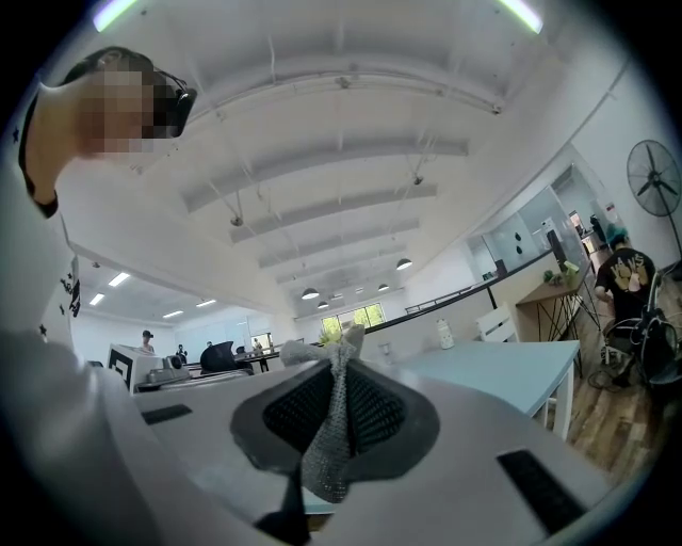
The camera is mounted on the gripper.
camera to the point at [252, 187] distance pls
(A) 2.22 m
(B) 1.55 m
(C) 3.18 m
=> (A) 2.22 m
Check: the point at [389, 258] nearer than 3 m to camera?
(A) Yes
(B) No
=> (B) No
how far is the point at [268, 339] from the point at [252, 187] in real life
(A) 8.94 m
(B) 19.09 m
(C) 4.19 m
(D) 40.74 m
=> (C) 4.19 m
